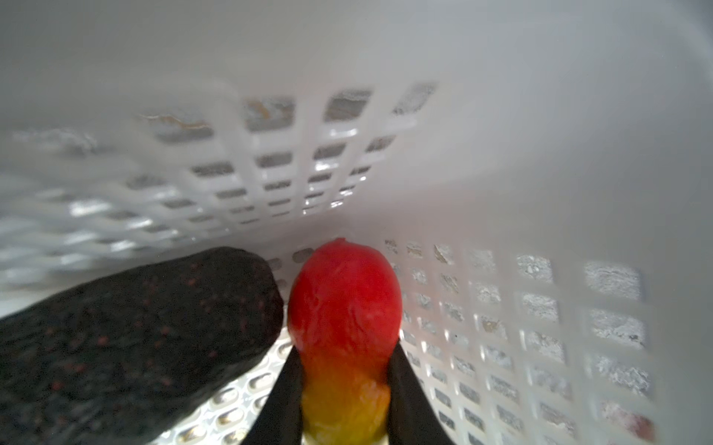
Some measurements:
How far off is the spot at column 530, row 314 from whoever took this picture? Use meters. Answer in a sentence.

The estimated depth of the spot at column 530, row 314 from the camera is 0.068 m.

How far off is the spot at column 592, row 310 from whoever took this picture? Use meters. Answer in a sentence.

The estimated depth of the spot at column 592, row 310 from the camera is 0.056 m.

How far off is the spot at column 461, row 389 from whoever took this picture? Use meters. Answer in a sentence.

The estimated depth of the spot at column 461, row 389 from the camera is 0.099 m.

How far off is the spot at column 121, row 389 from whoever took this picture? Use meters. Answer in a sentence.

The estimated depth of the spot at column 121, row 389 from the camera is 0.061 m.

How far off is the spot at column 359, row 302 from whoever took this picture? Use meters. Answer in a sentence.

The estimated depth of the spot at column 359, row 302 from the camera is 0.080 m.

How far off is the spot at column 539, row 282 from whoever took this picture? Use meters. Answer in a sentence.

The estimated depth of the spot at column 539, row 282 from the camera is 0.064 m.

